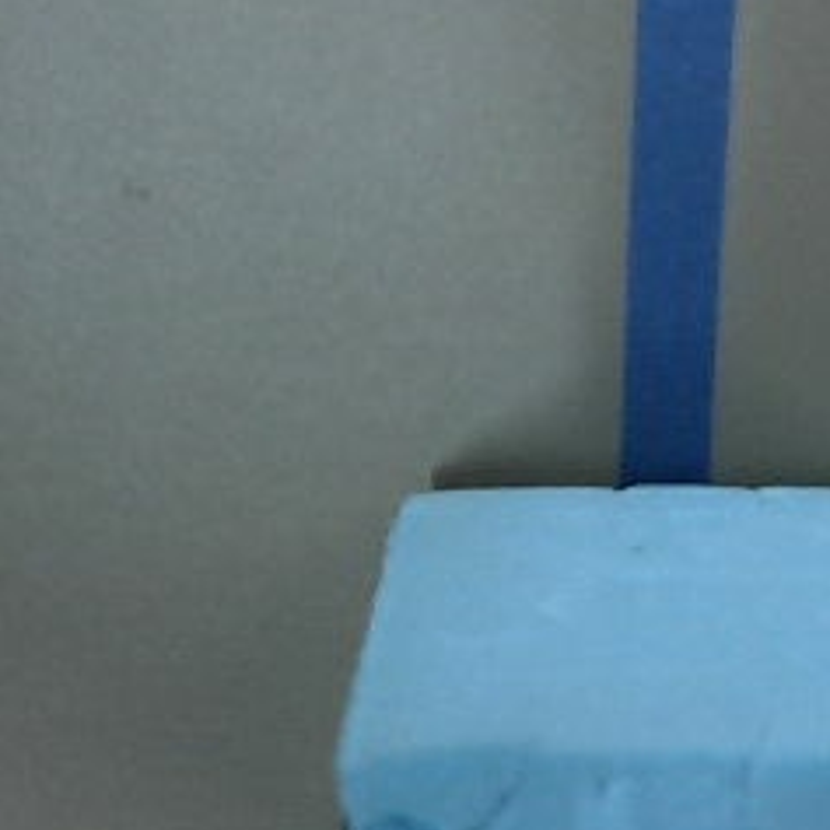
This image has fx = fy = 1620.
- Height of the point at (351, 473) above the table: 0 mm
